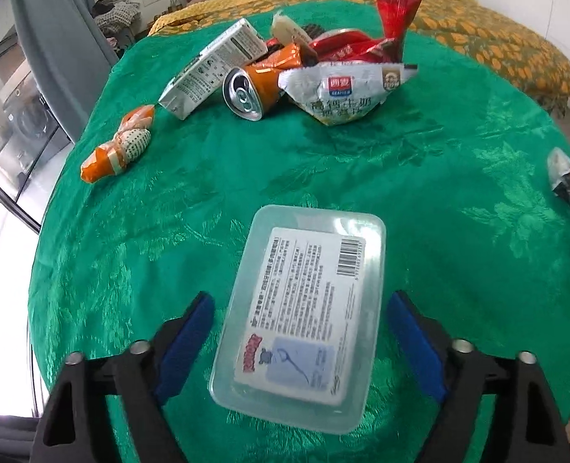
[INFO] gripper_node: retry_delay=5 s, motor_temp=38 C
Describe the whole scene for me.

A pale plastic tub with a printed label lies on a shiny green cloth, between the two dark fingers of a gripper. Behind it is a group of litter that includes an orange can, a white box and crumpled wrappers. A patterned yellow-brown fabric is visible at the back.

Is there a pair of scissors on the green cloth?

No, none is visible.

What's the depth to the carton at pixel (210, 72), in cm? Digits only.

20.7

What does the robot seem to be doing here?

Picking up a plastic tub

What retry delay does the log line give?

The log line gives a retry delay of 5 s.

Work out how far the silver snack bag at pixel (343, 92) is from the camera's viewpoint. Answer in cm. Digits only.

15.2

